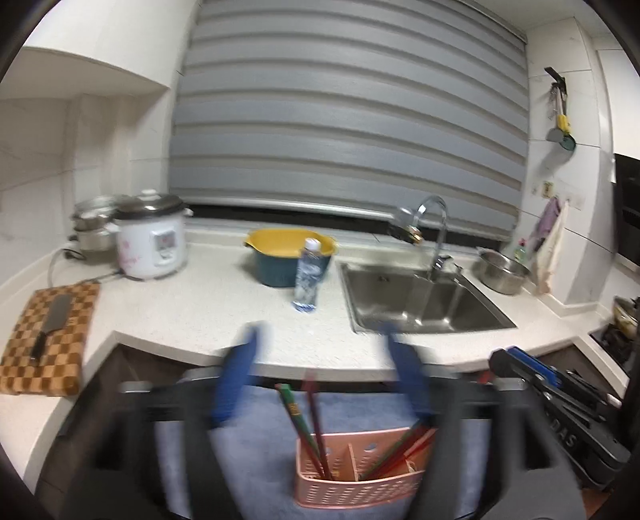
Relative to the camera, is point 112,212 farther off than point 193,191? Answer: no
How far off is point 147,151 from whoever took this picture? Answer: 766 mm
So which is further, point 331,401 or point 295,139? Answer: point 295,139
